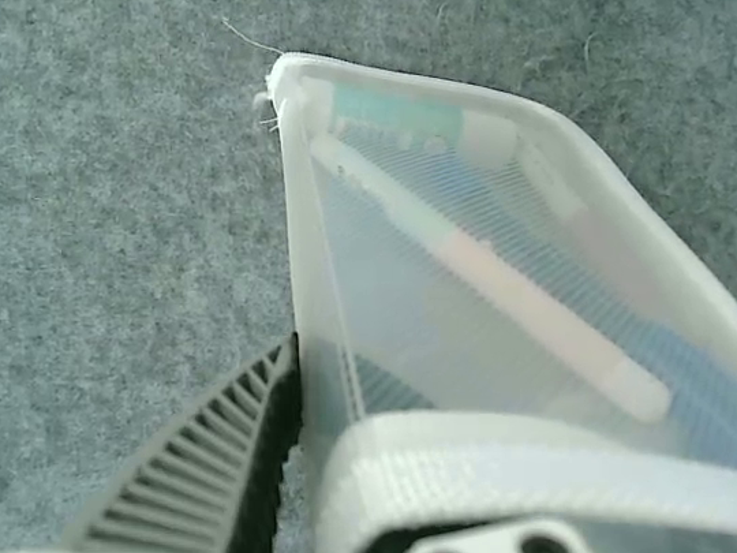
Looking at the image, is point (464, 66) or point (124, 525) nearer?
point (124, 525)

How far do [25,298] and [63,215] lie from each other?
0.122 ft

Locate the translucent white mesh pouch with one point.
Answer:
[384, 295]

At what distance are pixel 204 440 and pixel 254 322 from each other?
0.541 feet

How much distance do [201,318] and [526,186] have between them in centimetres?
14.8

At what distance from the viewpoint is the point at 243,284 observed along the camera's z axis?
0.859ft

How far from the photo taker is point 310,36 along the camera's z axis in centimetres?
26.2

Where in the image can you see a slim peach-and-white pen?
[507, 290]

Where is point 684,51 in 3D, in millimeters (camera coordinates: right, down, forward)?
(145, -103, 286)

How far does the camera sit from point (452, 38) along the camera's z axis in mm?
270

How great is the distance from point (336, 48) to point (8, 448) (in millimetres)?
215

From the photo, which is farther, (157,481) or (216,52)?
(216,52)

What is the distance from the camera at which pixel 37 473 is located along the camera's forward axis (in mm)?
255

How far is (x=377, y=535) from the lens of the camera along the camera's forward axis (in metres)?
0.079

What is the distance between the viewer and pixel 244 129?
260 mm

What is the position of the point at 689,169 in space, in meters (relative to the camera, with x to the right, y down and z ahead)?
(0.147, -0.049, 0.284)

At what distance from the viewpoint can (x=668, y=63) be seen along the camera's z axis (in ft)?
0.934

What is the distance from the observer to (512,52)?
0.274m

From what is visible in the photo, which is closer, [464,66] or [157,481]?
[157,481]
